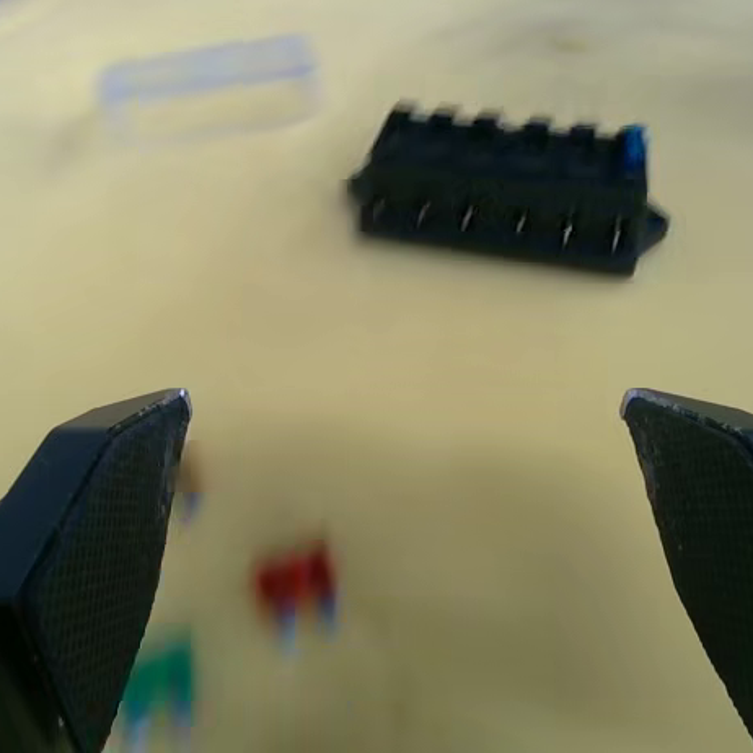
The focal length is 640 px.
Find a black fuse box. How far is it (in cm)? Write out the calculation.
Location: (537, 191)
Opposite edges: (356, 174), (647, 201)
Apparent size = √((647 - 356)² + (201 - 174)²) = 292 px
Real size ≈ 9.0 cm
Distance from the camera = focal length · real size / apparent size = 640 · 9.0 / 292 = 19.7 cm
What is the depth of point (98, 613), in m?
0.07
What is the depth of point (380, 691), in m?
0.12
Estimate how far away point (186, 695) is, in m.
0.12
